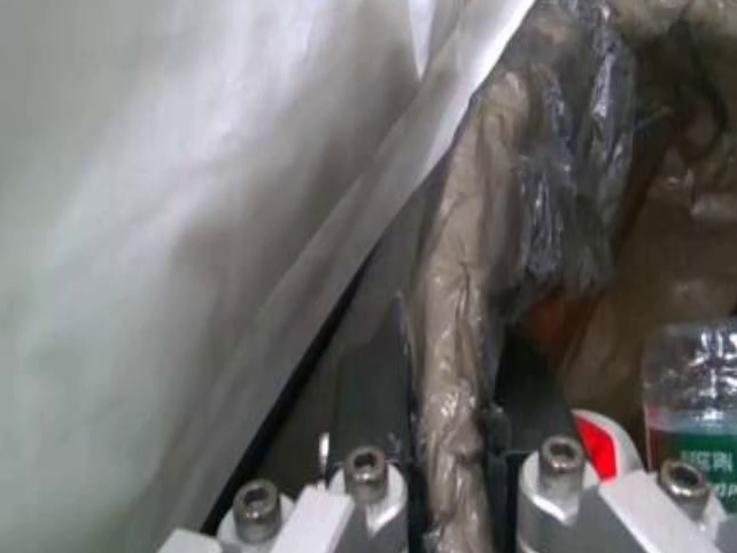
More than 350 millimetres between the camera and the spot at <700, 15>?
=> No.
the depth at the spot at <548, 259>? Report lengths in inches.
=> 5.3 inches.
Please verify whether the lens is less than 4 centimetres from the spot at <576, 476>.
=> No.
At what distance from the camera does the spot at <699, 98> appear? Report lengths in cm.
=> The depth is 18.3 centimetres.
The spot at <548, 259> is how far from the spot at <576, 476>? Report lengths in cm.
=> It comes to 4.9 centimetres.
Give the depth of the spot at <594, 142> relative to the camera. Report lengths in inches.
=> It's about 5.7 inches away.
